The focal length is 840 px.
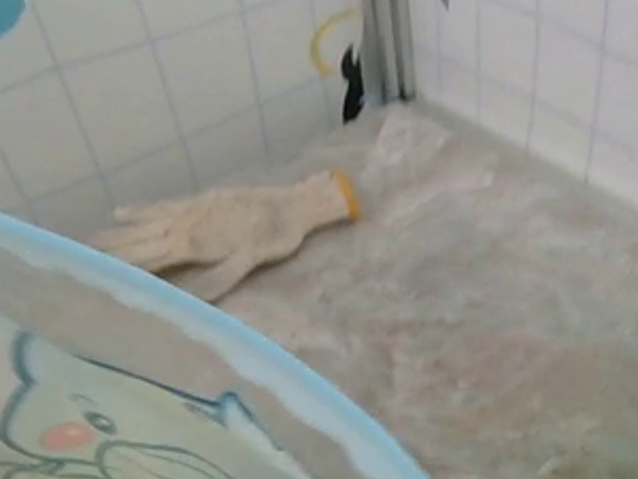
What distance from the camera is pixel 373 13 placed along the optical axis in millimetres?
869

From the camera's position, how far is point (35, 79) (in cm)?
72.8

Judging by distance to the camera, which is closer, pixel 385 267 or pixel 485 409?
pixel 485 409

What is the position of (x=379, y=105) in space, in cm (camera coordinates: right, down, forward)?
(6.7, -14.4, 92.6)

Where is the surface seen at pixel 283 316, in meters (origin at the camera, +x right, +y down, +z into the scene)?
(-0.026, 0.058, 0.623)

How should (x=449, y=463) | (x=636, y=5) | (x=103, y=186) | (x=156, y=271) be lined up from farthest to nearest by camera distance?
(x=103, y=186) > (x=156, y=271) > (x=636, y=5) > (x=449, y=463)

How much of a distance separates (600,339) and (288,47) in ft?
1.472

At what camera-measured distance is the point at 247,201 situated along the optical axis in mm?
729

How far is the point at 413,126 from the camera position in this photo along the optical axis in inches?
32.49

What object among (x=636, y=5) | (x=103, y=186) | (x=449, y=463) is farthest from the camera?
(x=103, y=186)

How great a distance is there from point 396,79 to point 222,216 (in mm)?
291

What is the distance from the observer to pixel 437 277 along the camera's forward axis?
2.078 ft

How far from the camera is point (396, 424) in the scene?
0.520 meters

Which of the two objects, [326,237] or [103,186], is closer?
[326,237]

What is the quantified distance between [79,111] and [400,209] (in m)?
0.294

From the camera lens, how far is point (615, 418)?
49.4 centimetres

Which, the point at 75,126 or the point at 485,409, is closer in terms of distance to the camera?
the point at 485,409

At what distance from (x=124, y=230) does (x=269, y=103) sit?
8.45 inches

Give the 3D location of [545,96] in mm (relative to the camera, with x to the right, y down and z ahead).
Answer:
(201, -125, 741)

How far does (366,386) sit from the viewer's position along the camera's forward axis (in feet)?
1.808

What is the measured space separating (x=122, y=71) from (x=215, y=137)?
11.7 cm

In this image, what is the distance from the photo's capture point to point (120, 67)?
76.3 centimetres

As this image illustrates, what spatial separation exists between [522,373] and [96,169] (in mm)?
448
